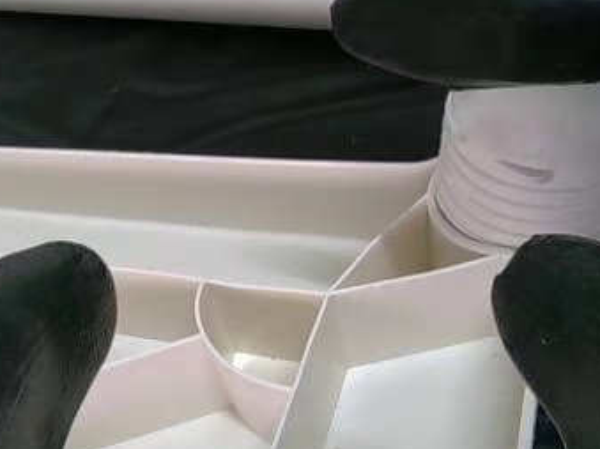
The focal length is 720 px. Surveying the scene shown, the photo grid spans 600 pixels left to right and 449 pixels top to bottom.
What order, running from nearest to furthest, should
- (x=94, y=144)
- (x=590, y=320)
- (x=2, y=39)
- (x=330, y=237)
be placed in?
1. (x=590, y=320)
2. (x=330, y=237)
3. (x=94, y=144)
4. (x=2, y=39)

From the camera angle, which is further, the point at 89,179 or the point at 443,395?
the point at 89,179

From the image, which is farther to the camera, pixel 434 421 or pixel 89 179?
pixel 89 179

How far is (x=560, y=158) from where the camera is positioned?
17.5cm

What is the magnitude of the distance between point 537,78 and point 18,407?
0.106 metres

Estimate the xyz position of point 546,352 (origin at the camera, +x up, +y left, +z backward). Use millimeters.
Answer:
(-16, -31, -92)

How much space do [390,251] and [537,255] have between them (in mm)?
114

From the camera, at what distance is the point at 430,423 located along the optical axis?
0.609 feet

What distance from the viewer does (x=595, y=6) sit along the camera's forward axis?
122 mm

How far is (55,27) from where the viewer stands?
427mm

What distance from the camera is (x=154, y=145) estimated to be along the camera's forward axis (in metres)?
0.311

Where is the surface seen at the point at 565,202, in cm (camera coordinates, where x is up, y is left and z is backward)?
(0.6, -6.5, -18.3)

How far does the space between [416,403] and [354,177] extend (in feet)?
0.236

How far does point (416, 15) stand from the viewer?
137mm

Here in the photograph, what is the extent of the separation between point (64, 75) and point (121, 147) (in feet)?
0.303

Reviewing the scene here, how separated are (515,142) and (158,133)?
0.184 m

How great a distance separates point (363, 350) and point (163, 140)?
0.155m

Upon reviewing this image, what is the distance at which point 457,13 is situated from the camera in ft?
0.430

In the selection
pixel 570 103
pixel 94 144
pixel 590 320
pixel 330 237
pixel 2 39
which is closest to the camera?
pixel 590 320

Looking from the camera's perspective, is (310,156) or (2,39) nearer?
(310,156)

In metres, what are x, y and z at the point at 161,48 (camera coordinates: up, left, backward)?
(0.094, 0.073, -0.379)

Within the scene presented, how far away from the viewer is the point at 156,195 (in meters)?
0.254

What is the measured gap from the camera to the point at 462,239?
0.201m
